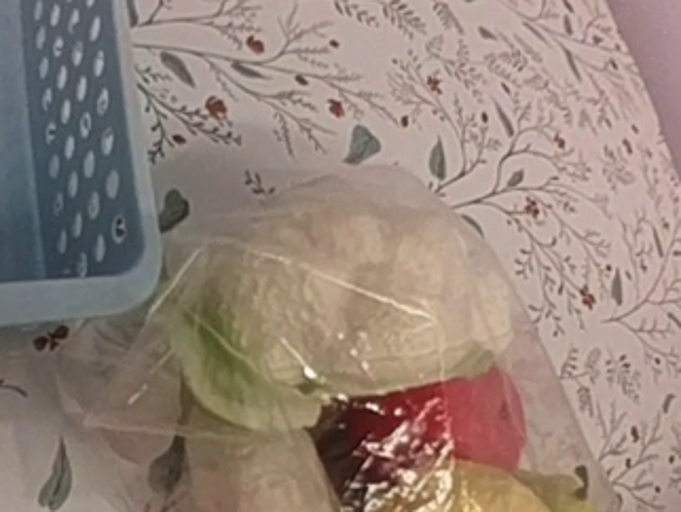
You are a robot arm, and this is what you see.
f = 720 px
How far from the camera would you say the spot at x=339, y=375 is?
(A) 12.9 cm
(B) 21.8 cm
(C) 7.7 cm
B
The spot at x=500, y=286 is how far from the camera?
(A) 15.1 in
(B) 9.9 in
B
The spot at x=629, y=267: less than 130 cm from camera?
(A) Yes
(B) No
A
